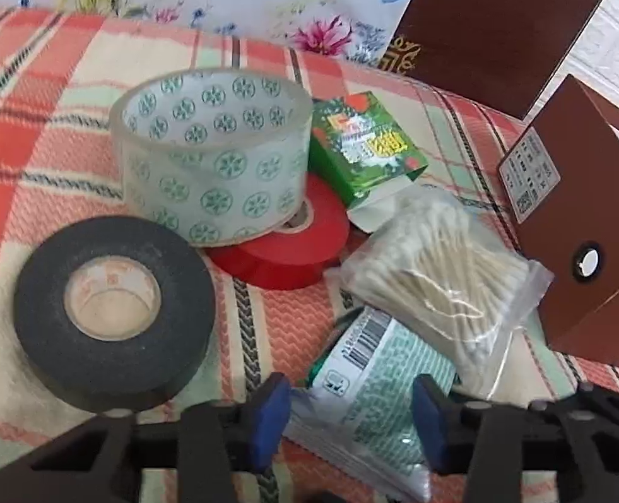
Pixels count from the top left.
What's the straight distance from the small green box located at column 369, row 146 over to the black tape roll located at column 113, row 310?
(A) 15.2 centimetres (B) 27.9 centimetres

A

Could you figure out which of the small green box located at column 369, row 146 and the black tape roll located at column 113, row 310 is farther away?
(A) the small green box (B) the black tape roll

A

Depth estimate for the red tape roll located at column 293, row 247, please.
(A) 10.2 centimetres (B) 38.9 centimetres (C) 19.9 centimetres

C

